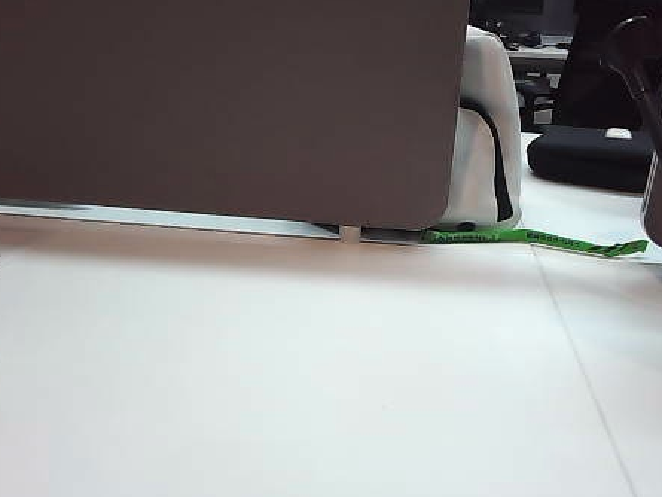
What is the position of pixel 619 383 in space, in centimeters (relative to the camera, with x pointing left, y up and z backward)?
(-20.4, -9.5, -46.7)

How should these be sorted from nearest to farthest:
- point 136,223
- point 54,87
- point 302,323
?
point 302,323 → point 54,87 → point 136,223

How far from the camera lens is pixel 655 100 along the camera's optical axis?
0.615 meters

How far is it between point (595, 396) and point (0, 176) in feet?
2.065

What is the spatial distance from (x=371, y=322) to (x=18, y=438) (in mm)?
265

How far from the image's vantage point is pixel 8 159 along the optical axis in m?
0.734

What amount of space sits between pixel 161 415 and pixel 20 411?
0.085 metres

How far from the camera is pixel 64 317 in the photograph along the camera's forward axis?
0.541m

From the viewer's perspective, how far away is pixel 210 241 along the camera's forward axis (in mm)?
710

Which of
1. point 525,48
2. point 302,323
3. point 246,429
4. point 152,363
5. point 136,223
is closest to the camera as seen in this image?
point 246,429

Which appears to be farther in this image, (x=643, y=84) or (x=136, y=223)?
(x=136, y=223)

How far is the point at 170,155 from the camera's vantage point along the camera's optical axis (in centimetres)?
70.8

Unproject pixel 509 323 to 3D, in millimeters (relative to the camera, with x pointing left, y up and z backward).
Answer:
(-148, -62, -552)

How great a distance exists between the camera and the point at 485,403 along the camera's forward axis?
0.439m

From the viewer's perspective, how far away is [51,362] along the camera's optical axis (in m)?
0.478

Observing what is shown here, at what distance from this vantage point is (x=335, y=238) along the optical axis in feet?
2.396

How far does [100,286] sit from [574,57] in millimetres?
2745

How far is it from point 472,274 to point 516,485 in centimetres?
30.4

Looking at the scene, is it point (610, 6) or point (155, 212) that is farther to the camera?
point (610, 6)

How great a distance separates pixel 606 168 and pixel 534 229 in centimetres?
28.9

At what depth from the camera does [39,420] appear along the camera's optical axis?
41.4 cm

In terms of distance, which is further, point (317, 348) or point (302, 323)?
point (302, 323)

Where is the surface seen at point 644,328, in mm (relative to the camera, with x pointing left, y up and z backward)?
(-261, -66, -550)
